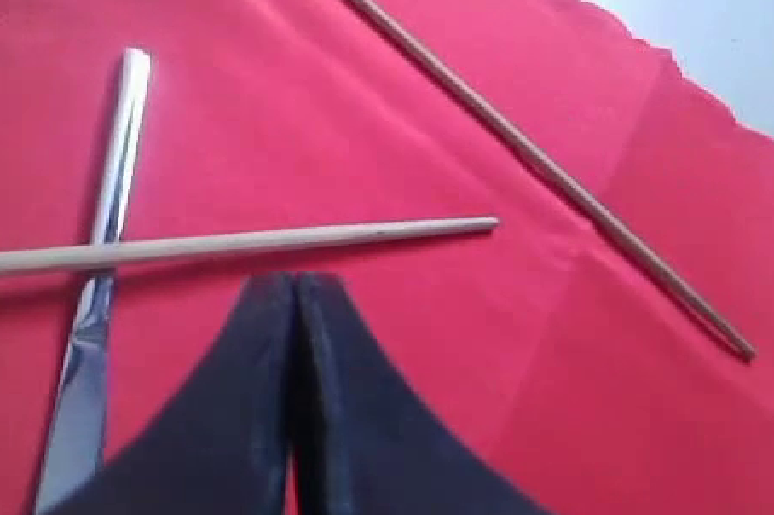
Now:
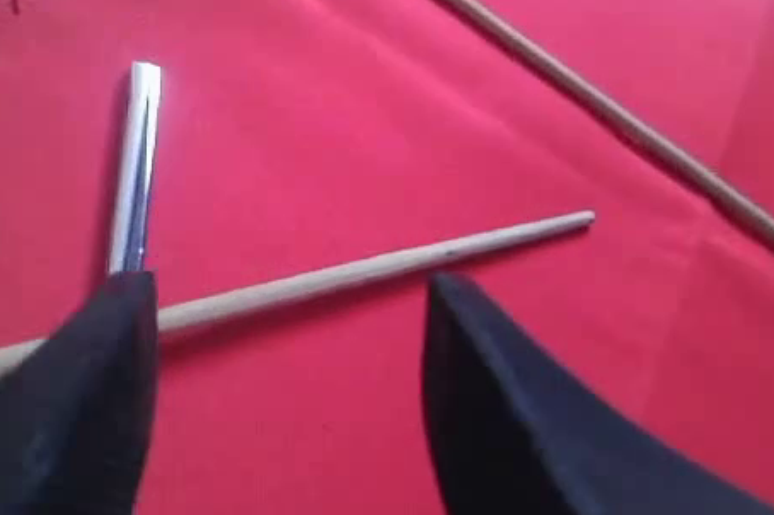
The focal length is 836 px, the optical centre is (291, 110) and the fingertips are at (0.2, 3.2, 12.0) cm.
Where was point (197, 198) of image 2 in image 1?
[173, 164]
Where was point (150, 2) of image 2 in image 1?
[145, 2]
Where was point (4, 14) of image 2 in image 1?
out of view
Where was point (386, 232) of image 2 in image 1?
[328, 210]
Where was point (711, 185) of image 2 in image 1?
[596, 210]
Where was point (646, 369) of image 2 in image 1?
[532, 346]
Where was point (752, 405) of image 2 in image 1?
[615, 386]
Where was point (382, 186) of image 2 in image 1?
[328, 175]
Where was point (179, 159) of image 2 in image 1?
[160, 130]
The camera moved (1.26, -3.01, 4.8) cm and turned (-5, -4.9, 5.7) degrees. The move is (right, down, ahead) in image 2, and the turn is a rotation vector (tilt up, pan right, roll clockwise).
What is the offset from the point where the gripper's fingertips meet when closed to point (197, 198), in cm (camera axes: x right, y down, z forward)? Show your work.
In image 1: (173, 164)
Lens distortion: small
Corrected for the turn = (173, 164) rotated by (5, 4.9, -5.7) degrees = (248, 99)
Disparity in y = 99 − 198 = -99 px
Pixels from centre = 99 − 110 = -11 px
Depth = (focal length × move down − pixels from centre × move ahead) / disparity = (836 × (-3.01) − (-11) × 4.8) / (-99) = (-2516.36 − (-52.8)) / (-99) = -2463.56 / (-99) = 24.9 cm
Right of the camera = (x − centre x) × depth / focal length = (197 − 291) × 24.9 / 836 = -2.8 cm
Down from the camera = (y − centre y) × depth / focal length = (198 − 110) × 24.9 / 836 = 2.6 cm
Offset = (right, down, depth) − fingertips = (-2.8, 2.6, 24.9) − (0.2, 3.2, 12.0) = (-3.0, -0.6, 12.9) cm
Would the fingertips close on that exact spot? no
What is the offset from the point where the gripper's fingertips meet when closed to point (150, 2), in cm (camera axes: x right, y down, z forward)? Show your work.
In image 1: (145, 2)
Lens distortion: small
Corrected for the turn = (145, 2) rotated by (5, 4.9, -5.7) degrees = (203, -60)
Disparity in y = -60 − 2 = -62 px
Pixels from centre = -60 − 110 = -170 px
Depth = (focal length × move down − pixels from centre × move ahead) / disparity = (836 × (-3.01) − (-170) × 4.8) / (-62) = (-2516.36 − (-816)) / (-62) = -1700.36 / (-62) = 27.4 cm
Right of the camera = (x − centre x) × depth / focal length = (150 − 291) × 27.4 / 836 = -4.6 cm
Down from the camera = (y − centre y) × depth / focal length = (2 − 110) × 27.4 / 836 = -3.5 cm
Offset = (right, down, depth) − fingertips = (-4.6, -3.5, 27.4) − (0.2, 3.2, 12.0) = (-4.8, -6.7, 15.4) cm
Would the fingertips close on that exact spot? no
